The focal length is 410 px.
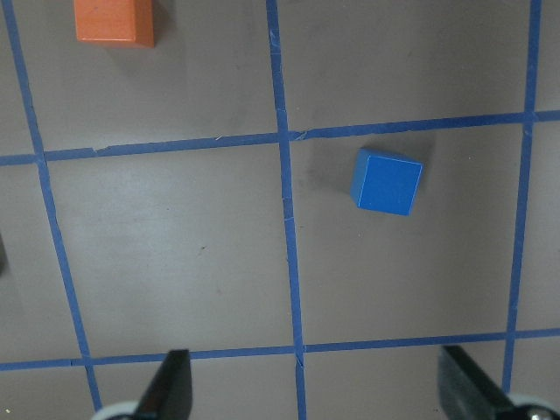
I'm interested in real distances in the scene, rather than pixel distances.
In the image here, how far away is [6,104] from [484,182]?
18.73 inches

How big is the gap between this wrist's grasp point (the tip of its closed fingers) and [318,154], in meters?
0.267

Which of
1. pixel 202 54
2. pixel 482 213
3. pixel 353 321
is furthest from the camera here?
pixel 353 321

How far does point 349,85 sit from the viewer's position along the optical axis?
38.4 cm

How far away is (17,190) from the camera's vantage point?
16.38 inches

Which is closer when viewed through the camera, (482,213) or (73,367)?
(482,213)

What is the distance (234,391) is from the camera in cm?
47.6

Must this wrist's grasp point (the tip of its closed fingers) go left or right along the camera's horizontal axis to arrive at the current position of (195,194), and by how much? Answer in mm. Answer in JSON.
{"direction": "left", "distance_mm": 99}

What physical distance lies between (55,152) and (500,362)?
1.740ft

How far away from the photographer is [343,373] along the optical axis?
1.533 feet

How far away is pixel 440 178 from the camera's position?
40.6cm

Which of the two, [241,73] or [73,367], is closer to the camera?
[241,73]

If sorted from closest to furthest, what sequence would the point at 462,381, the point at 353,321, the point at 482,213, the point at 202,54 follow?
the point at 462,381
the point at 202,54
the point at 482,213
the point at 353,321

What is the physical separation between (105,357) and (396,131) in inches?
15.96

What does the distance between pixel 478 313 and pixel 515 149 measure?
180 millimetres

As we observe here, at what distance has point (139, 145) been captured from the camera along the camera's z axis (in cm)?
40.2

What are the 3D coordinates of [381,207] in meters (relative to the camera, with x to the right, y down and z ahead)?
(0.089, -0.002, 0.364)

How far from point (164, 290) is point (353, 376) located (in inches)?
9.32

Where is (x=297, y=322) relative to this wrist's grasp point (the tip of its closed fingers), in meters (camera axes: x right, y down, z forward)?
(0.005, 0.067, 0.291)

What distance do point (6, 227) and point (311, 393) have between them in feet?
1.253

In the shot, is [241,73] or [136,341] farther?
[136,341]

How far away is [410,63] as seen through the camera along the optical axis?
0.378 meters

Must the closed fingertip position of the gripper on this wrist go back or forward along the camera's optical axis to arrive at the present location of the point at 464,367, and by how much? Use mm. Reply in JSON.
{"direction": "back", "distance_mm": 33}

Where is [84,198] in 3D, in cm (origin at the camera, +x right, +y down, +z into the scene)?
(-20.2, -1.2, 41.7)

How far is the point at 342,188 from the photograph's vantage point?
41.0 cm

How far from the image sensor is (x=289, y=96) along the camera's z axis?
0.387 m

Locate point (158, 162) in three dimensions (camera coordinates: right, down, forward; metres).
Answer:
(-0.123, -0.048, 0.406)
